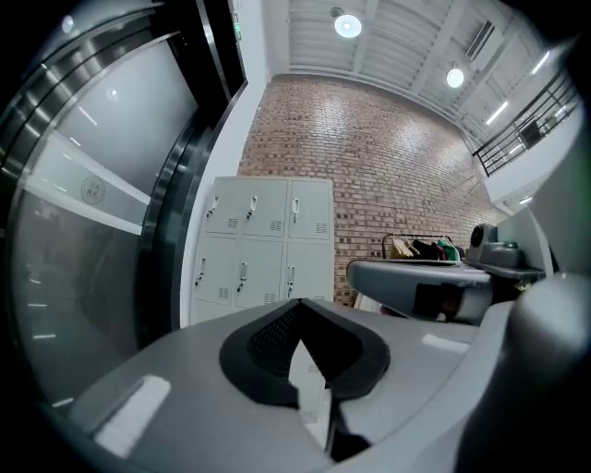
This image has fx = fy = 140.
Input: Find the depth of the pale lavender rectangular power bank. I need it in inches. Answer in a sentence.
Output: No pale lavender rectangular power bank in view, so I can't say.
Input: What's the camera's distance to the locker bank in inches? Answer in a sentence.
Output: The depth of the locker bank is 33.7 inches.
